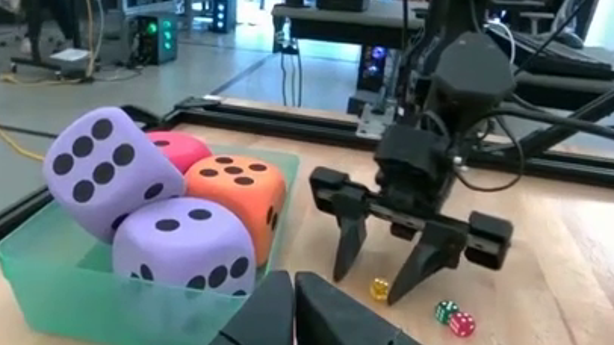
> Reading the objects left to right like words in a sentence, does the purple die located at 109,173 come before or after the small green die located at 448,307?
Before.
> Would 'it's to the right of the small green die located at 448,307' be a correct hint for locating the big dice located at 236,180 in this photo?
No.
> In a horizontally mirrored copy of this shot, the purple die located at 109,173 sits on which side of the big dice located at 236,180, right or left?
Right.
